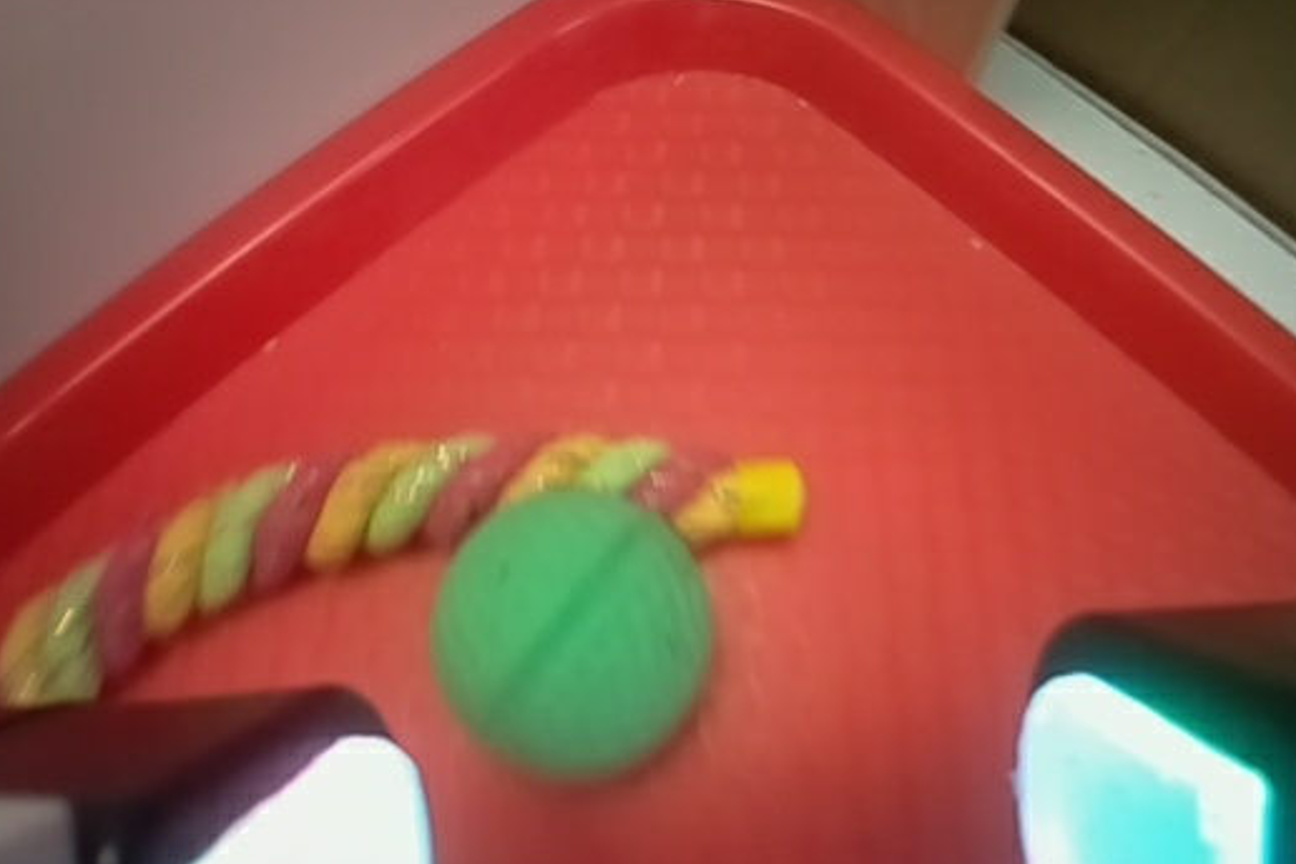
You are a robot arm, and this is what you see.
Using the green ball @ 573,639 as the baseline, is the red textured tray @ 684,207 closer to the camera or farther from it?
(a) farther
(b) closer
Answer:
a
Would a 0.64 inches gap between the fingers be wide enough for the green ball @ 573,639?
(a) Yes
(b) No
Answer:
b
Which direction on screen, down or up, brings the green ball @ 573,639 to the red textured tray @ 684,207?
(a) down
(b) up
Answer:
b
